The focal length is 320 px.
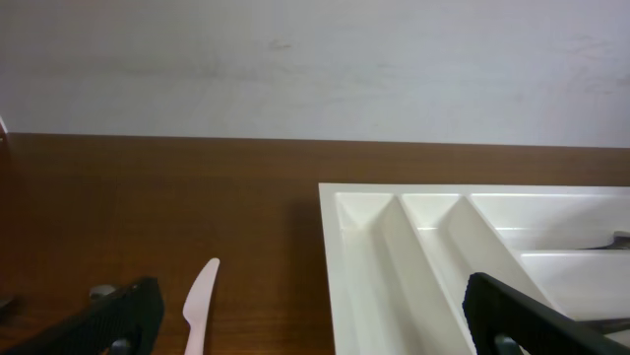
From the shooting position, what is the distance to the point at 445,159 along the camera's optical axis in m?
0.570

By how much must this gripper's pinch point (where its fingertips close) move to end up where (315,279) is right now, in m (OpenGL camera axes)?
(0.000, -0.068, -0.225)

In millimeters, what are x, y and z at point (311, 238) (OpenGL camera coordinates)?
(-5, -70, -374)

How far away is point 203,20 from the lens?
0.524m

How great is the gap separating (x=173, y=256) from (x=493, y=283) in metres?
0.328

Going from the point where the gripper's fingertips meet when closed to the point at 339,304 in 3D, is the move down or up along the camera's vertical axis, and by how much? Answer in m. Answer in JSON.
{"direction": "down", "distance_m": 0.062}

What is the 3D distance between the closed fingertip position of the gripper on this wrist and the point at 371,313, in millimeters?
217

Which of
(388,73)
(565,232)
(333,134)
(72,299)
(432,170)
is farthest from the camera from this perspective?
(333,134)

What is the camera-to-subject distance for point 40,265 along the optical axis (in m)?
0.319

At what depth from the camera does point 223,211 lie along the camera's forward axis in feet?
1.350

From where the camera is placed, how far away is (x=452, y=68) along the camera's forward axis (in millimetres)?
573

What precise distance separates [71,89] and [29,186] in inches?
8.26

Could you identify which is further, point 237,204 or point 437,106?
point 437,106

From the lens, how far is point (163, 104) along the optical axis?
580mm

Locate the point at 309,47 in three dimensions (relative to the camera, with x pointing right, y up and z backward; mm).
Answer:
(-11, 224, -550)

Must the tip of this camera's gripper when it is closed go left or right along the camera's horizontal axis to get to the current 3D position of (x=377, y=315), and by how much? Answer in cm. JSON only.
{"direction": "right", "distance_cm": 5.6}

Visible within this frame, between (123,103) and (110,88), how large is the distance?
0.031m

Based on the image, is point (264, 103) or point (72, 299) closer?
point (72, 299)

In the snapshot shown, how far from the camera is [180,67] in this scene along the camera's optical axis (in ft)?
1.819

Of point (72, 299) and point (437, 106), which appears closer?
point (72, 299)

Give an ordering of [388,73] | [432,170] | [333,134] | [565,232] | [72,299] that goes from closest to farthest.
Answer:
[72,299], [565,232], [432,170], [388,73], [333,134]

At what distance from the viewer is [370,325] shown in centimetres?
27.6

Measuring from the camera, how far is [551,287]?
12.18 inches

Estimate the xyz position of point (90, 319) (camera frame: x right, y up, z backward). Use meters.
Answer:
(-0.048, -0.030, -0.067)

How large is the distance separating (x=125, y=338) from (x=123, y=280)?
0.895 feet

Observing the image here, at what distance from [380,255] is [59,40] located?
61.4cm

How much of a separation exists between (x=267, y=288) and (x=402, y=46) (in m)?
0.459
